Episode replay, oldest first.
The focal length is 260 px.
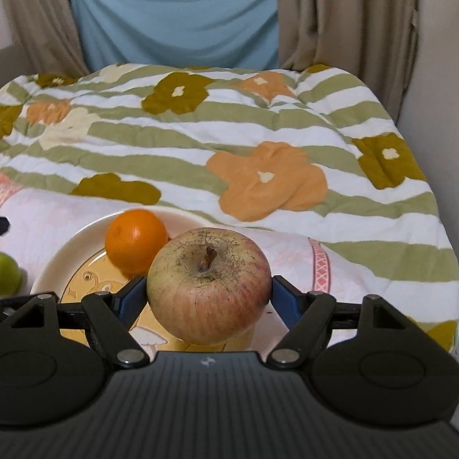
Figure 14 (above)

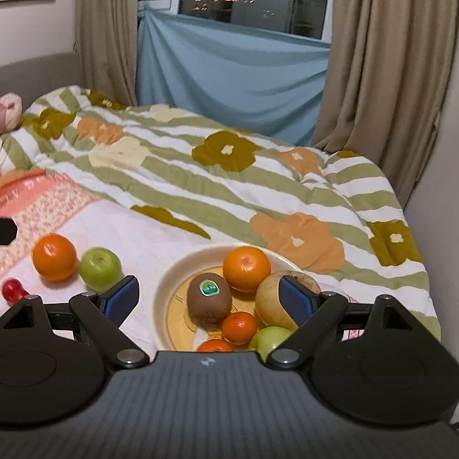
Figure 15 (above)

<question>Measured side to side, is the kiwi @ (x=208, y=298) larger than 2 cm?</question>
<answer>Yes.</answer>
